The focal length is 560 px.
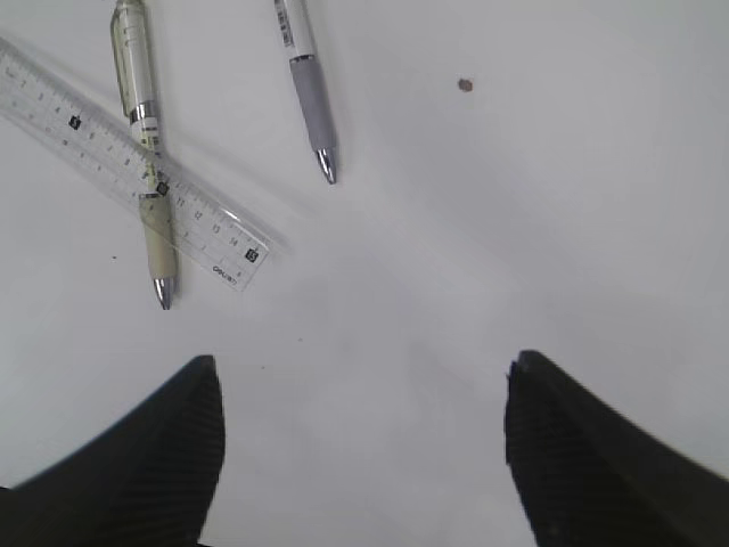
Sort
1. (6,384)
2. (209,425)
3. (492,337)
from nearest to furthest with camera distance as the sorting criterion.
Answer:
(209,425) → (492,337) → (6,384)

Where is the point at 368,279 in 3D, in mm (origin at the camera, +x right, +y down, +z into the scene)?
(1, 13, 265)

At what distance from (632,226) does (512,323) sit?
0.069 metres

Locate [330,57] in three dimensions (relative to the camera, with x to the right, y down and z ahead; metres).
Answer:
(-0.016, -0.086, 0.248)

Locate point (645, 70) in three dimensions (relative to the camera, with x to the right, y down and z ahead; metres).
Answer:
(0.118, -0.077, 0.240)

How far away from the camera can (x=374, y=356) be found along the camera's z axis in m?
0.271

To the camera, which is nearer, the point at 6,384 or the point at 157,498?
the point at 157,498

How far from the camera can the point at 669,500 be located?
68mm

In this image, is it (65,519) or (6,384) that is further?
(6,384)

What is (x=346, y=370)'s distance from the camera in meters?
0.274

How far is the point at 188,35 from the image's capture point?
0.250m

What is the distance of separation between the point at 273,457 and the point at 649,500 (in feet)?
0.800

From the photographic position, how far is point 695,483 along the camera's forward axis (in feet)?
0.235

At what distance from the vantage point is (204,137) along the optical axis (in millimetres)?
258

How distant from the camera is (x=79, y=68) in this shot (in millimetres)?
257

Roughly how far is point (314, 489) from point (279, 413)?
44 mm

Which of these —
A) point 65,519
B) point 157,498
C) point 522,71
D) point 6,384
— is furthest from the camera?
point 6,384

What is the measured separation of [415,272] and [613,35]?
0.132m

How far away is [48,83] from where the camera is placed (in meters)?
0.255

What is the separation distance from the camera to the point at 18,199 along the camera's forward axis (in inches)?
10.61

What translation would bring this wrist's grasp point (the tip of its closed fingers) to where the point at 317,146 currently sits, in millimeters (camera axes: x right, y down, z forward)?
(-21, -72, 125)

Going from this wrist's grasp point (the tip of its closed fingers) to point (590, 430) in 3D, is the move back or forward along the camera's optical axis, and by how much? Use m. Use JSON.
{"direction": "back", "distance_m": 0.035}

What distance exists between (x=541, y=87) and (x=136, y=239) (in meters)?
0.199

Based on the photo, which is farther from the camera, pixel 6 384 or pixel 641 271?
pixel 6 384

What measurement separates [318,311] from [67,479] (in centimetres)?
19.6

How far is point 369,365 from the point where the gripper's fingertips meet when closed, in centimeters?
15.4

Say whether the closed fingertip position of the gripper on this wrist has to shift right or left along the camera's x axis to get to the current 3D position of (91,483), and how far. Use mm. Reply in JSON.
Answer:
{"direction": "left", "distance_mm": 34}
